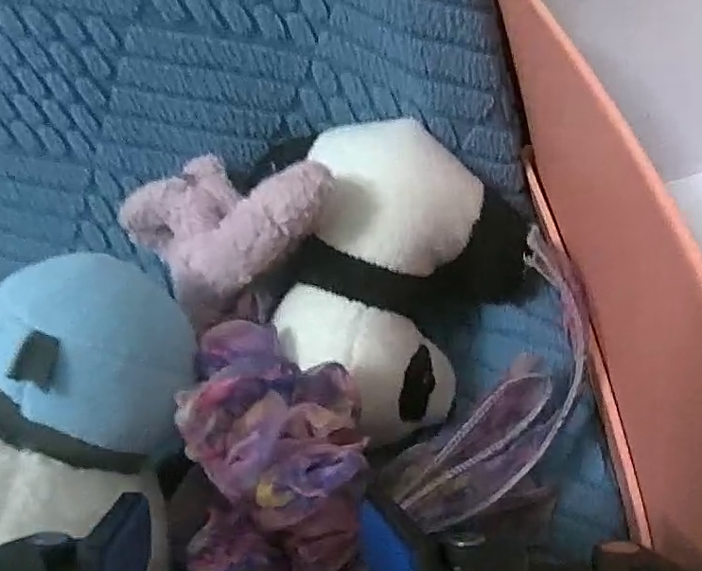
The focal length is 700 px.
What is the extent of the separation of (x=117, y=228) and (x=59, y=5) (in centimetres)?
8.3

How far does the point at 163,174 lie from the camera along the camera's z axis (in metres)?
0.22

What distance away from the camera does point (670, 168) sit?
0.796 feet

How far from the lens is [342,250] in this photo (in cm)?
19.4

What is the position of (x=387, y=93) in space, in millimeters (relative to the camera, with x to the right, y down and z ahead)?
(11, -54, 195)

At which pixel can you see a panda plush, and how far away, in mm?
(383, 200), 195 mm

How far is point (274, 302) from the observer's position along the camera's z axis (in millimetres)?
199

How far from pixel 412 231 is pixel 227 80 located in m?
0.07

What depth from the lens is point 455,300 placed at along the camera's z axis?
22.5 centimetres

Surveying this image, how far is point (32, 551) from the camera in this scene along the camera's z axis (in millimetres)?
83

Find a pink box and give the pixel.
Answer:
[665, 285]

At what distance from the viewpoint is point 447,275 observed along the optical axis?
0.21 meters

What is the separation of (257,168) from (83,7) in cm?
7.1

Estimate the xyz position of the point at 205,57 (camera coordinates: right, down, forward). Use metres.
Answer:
(-0.039, -0.065, 0.189)

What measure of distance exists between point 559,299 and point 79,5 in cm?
16.6

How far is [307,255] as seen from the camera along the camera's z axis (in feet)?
0.64
